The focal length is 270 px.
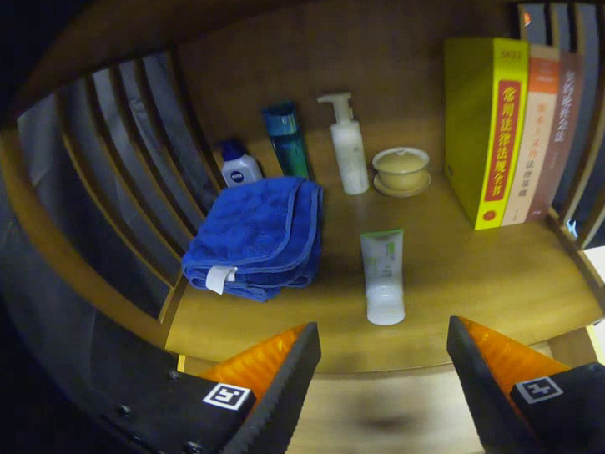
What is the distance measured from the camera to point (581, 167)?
0.607 ft

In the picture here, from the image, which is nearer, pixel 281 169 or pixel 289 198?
pixel 289 198

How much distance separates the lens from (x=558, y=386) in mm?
40

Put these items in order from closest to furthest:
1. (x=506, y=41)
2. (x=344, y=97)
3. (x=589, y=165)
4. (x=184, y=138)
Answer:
(x=506, y=41)
(x=589, y=165)
(x=344, y=97)
(x=184, y=138)

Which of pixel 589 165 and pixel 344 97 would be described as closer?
pixel 589 165

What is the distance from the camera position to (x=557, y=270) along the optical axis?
0.223 meters

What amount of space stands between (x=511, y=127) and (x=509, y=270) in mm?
198

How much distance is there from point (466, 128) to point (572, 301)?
0.290 meters

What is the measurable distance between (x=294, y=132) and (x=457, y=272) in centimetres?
32.6

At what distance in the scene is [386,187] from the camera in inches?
16.34

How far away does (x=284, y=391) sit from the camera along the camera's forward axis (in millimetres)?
86

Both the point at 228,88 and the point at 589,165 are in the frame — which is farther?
the point at 228,88

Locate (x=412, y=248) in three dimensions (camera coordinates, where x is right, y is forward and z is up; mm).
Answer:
(143, 336, -33)

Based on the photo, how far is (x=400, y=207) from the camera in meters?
0.403

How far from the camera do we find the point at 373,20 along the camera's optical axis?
271 millimetres

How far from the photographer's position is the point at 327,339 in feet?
0.910

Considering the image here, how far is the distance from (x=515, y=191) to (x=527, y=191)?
2.0cm

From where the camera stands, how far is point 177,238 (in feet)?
1.411

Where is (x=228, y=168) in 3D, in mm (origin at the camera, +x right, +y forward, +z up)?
(-133, 452, 112)

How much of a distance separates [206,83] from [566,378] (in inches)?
21.37

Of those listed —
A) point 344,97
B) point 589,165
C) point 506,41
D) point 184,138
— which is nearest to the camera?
point 506,41

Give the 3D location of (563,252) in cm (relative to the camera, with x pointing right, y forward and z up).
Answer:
(33.5, 23.6, -4.3)

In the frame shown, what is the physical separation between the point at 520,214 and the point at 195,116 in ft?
1.831
